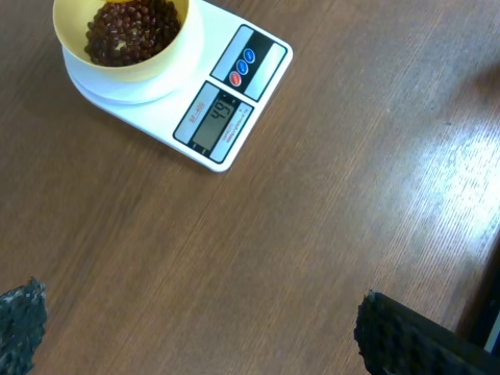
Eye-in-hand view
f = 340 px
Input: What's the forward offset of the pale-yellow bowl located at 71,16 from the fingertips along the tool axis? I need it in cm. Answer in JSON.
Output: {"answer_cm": 27.2}
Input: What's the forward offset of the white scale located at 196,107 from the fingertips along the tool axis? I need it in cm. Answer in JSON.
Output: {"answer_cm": 26.1}
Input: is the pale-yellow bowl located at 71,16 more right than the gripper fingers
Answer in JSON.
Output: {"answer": false}
